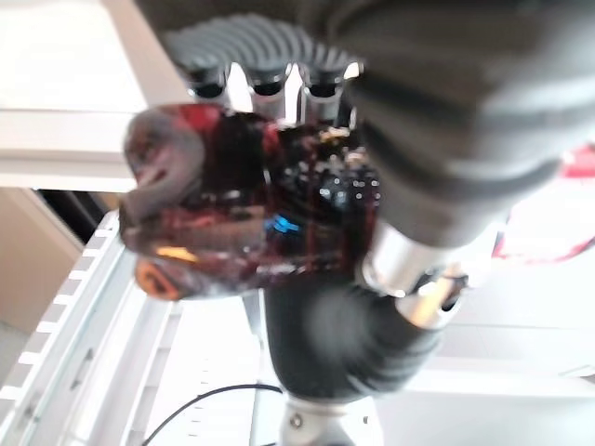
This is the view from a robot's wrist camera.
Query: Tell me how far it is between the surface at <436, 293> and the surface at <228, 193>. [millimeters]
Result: 82
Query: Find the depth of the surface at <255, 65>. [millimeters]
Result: 77
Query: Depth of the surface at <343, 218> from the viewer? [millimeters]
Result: 98
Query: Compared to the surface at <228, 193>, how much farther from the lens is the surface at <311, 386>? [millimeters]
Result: 43
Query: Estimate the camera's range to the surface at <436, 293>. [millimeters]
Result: 108
